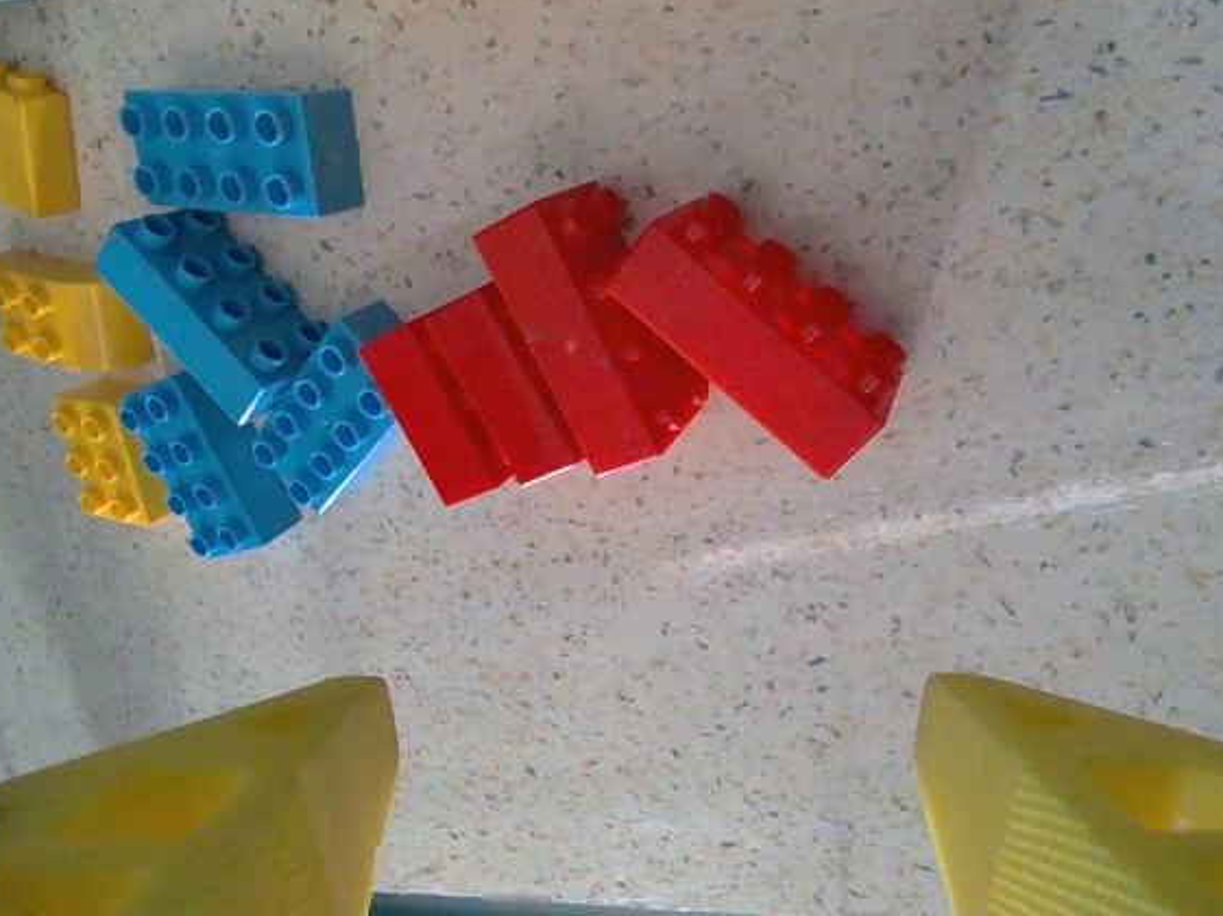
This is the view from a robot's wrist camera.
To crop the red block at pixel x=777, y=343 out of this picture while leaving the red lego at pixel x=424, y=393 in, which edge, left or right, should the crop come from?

right

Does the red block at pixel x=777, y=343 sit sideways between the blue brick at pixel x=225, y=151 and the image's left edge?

no

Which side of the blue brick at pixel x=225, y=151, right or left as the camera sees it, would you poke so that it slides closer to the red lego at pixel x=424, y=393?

left

